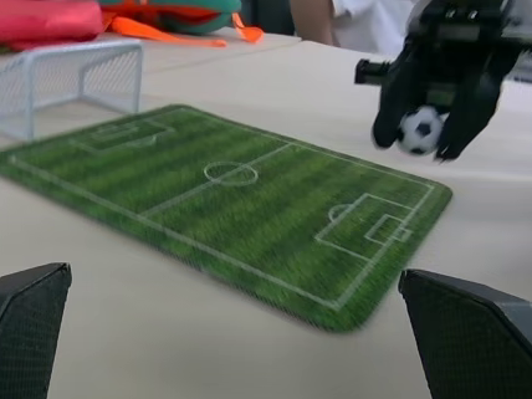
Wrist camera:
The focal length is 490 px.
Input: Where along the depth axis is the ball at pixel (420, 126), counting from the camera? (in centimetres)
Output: 24.7
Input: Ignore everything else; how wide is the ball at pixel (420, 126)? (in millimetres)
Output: 20
